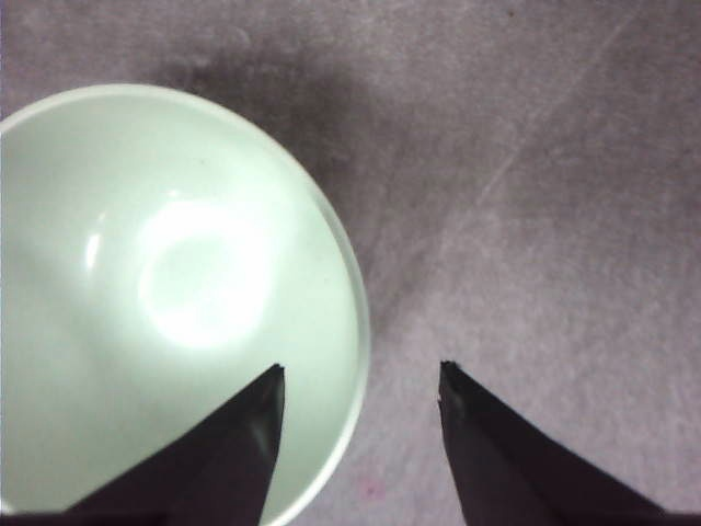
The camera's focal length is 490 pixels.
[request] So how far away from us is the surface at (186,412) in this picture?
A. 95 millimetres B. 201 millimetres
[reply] B
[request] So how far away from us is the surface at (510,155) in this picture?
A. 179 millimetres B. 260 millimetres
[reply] A
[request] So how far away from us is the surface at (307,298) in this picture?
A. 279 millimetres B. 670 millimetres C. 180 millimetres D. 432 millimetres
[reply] C
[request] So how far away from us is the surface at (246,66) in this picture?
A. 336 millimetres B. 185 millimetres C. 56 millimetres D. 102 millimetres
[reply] B
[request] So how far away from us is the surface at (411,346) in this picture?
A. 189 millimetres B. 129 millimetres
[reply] A
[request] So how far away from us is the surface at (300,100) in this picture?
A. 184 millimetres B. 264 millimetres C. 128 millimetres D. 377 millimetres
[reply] A
